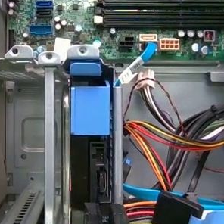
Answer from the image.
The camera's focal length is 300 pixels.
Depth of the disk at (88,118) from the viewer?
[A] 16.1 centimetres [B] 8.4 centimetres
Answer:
A
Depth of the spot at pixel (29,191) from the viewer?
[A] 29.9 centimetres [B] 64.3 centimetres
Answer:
A
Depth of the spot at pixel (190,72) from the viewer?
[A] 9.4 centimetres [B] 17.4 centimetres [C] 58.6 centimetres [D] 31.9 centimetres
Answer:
D
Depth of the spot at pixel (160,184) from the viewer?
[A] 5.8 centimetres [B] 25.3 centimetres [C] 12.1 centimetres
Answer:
B
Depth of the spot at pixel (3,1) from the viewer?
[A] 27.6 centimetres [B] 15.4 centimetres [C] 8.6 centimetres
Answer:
A
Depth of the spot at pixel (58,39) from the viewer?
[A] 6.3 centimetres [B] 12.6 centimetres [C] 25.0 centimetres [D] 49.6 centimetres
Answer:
C
